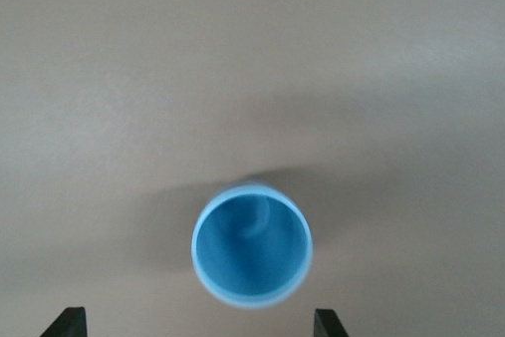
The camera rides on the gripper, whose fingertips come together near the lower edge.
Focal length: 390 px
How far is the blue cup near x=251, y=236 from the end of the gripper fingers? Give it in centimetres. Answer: 18.1 centimetres.
